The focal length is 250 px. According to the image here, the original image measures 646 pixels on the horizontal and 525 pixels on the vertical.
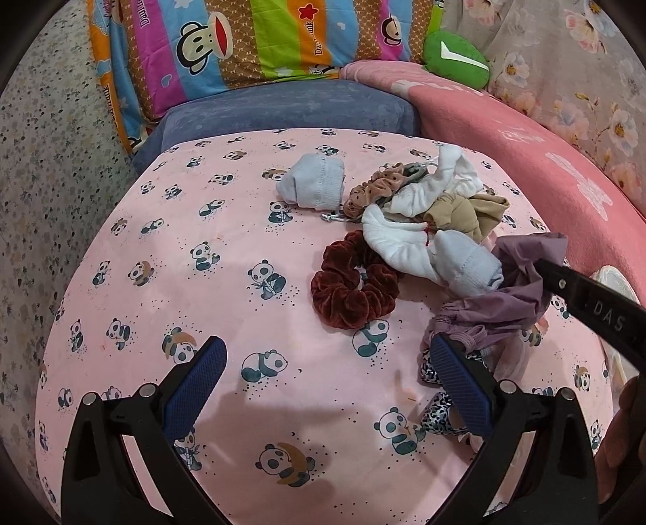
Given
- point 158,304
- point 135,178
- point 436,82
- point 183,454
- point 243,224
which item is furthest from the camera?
point 436,82

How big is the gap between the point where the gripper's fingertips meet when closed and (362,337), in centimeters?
5.1

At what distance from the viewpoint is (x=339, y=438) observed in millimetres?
128

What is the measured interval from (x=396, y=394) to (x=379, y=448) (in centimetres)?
3.9

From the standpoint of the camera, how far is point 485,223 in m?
0.221

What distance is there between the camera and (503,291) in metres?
0.126

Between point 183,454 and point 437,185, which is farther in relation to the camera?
point 437,185

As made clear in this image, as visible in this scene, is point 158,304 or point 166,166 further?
point 166,166

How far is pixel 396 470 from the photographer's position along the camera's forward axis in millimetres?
113

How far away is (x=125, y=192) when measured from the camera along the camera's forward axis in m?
0.500

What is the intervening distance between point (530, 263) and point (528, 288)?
2.0cm

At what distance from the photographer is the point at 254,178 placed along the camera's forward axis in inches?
11.44

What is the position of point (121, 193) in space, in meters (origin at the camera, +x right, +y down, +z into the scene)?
(-0.569, -0.196, 0.484)

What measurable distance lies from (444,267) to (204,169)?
337 mm

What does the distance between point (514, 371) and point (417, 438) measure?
88 millimetres

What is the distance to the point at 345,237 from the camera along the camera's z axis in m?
0.208

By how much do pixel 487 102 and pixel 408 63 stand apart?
1.450ft

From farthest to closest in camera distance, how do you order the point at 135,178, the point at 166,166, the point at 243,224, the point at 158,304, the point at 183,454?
the point at 135,178
the point at 166,166
the point at 243,224
the point at 158,304
the point at 183,454

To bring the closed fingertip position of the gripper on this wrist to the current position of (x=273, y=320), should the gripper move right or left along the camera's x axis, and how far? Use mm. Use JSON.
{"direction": "left", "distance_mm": 40}

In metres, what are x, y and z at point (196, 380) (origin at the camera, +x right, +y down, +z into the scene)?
(-0.050, 0.044, 0.078)

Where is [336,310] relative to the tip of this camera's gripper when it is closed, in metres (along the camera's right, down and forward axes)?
(0.006, -0.005, 0.031)

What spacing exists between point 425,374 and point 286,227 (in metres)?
0.175

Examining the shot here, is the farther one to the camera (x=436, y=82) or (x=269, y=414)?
(x=436, y=82)

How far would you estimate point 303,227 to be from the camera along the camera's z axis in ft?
0.772

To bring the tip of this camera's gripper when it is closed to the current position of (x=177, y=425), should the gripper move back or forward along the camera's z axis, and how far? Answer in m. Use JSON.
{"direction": "back", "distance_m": 0.072}

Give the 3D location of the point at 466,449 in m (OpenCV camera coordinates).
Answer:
(0.096, 0.127, 0.116)

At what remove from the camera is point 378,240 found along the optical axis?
0.183m
